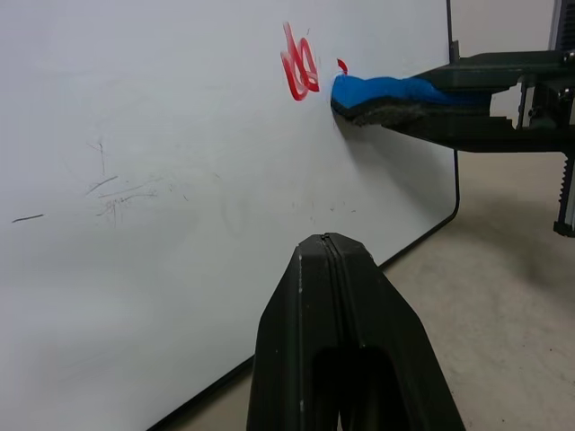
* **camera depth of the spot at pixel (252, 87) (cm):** 13.5
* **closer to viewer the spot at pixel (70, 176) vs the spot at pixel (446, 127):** spot at pixel (70, 176)
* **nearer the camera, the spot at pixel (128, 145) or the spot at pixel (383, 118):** spot at pixel (128, 145)
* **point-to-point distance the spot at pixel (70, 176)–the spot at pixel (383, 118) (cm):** 12.8
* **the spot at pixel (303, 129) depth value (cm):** 15.4
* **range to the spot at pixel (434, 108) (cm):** 15.9
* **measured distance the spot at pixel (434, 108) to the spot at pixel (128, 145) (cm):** 12.9
